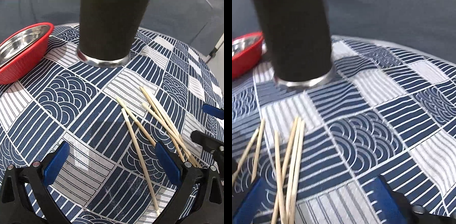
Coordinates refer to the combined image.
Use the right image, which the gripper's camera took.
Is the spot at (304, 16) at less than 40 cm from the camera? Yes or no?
yes
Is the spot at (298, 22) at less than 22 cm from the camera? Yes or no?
yes
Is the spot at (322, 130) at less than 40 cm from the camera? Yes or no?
yes
